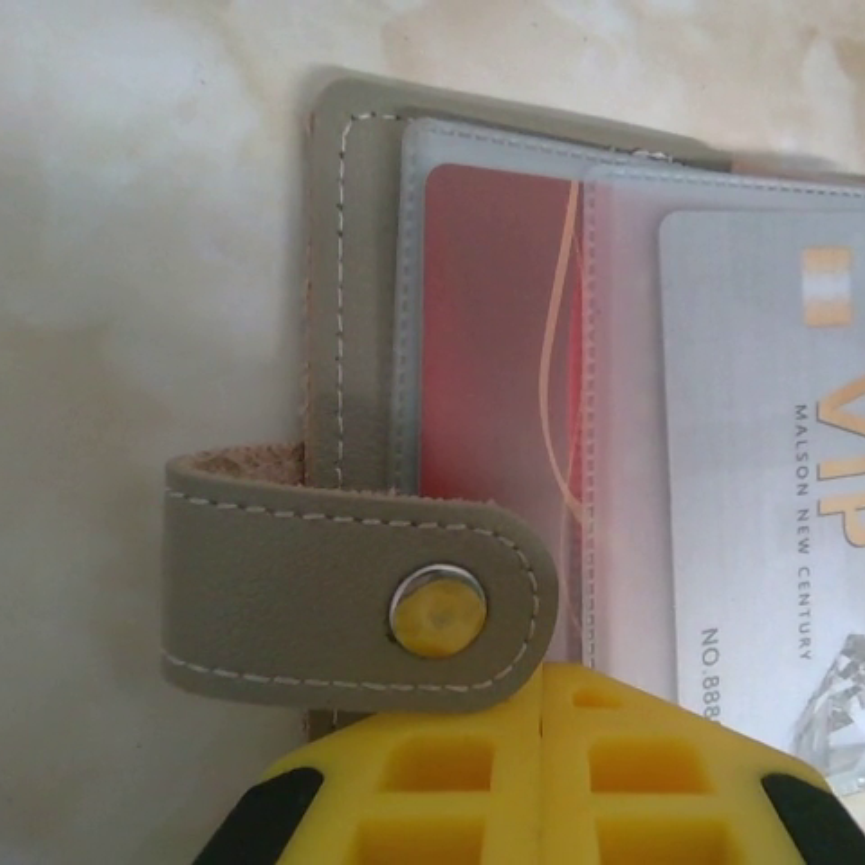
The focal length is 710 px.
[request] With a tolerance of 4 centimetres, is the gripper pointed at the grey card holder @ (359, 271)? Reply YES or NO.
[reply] NO
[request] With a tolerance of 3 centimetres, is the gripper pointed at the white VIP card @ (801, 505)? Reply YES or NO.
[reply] NO
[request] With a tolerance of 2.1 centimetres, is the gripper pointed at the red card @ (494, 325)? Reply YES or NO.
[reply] NO
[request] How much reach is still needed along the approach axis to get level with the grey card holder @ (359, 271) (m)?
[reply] Roughly 0.016 metres ahead of the tips.
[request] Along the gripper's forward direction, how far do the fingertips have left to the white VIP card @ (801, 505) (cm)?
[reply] 2.0 centimetres.
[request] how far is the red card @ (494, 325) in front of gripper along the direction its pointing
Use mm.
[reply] 15 millimetres more.
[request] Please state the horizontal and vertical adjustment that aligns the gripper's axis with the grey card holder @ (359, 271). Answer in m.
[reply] It's 0.022 metres left and 0.053 metres up.
